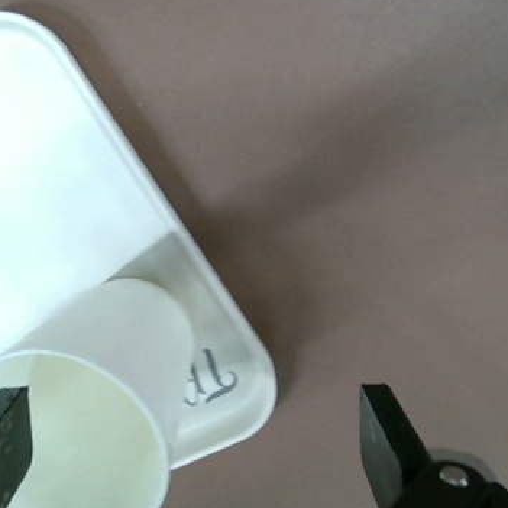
Is the claim 'the cup is not on the right side of the photo' correct?
Yes.
The cup would vanish from the frame earliest under a pan in which direction, right or left?
Right.
